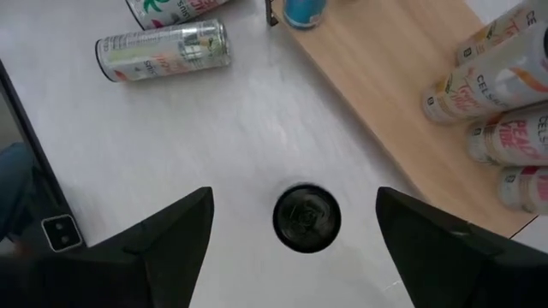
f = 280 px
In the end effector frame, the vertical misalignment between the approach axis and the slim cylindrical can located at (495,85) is 29 mm up.
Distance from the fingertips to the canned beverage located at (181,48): 296 mm.
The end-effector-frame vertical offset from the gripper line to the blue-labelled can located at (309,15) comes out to 92 mm up.
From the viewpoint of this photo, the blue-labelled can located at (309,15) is 310 mm away.
